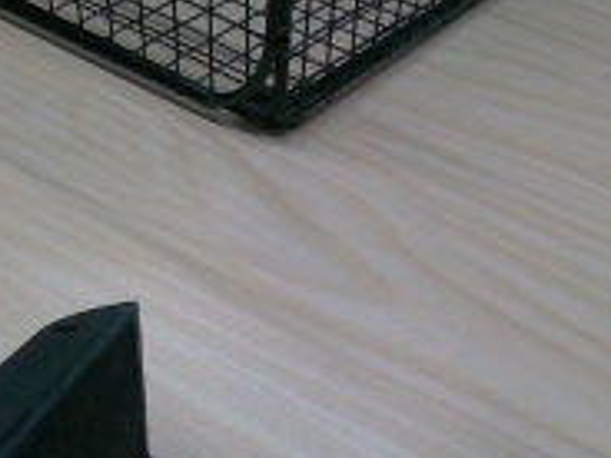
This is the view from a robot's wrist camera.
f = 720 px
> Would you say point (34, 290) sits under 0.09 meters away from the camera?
Nope
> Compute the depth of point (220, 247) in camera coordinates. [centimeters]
18.2 centimeters
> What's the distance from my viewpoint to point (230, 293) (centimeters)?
17.0 centimeters
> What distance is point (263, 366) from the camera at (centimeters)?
15.4 centimeters
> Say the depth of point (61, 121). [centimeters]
21.9 centimeters
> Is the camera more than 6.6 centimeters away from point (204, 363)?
Yep
